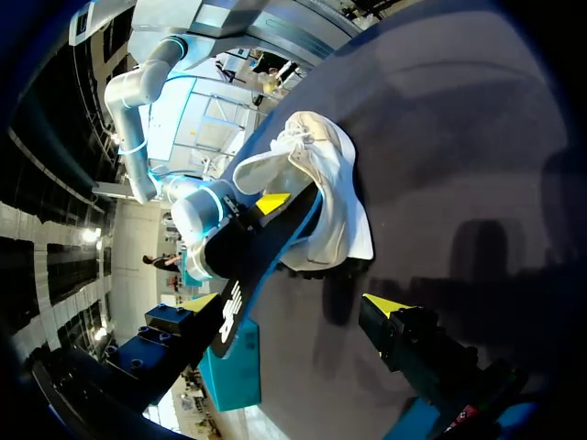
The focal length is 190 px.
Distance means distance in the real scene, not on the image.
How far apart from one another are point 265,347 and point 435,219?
1.493 ft

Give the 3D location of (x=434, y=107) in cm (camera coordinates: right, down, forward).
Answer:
(17.5, -14.4, 15.5)

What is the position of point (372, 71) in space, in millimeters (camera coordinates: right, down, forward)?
(141, -264, 232)

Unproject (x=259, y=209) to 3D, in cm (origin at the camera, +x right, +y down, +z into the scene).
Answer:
(-4.3, -2.1, 25.9)

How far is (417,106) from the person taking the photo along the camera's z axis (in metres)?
0.17

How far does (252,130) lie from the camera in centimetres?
299.7

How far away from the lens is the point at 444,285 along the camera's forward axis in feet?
0.47

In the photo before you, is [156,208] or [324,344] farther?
[156,208]

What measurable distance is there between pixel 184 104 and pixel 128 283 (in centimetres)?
654.9

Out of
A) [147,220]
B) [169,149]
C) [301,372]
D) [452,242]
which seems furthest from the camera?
[147,220]

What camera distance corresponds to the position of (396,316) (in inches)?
2.53

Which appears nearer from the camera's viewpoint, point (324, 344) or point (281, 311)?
point (324, 344)

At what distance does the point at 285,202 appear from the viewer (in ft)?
0.80

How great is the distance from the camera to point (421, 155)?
177 millimetres

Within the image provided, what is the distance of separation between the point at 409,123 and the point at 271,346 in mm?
501

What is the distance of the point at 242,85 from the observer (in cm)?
243.6

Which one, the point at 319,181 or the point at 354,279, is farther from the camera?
the point at 354,279

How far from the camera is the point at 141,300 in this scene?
4.98 m

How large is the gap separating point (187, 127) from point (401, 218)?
13.942ft

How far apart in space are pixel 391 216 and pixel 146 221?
7.35m

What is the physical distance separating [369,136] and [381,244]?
0.508 feet

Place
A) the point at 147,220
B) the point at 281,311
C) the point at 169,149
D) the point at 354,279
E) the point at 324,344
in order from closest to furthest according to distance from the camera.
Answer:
1. the point at 354,279
2. the point at 324,344
3. the point at 281,311
4. the point at 169,149
5. the point at 147,220

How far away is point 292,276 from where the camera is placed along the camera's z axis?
0.36m
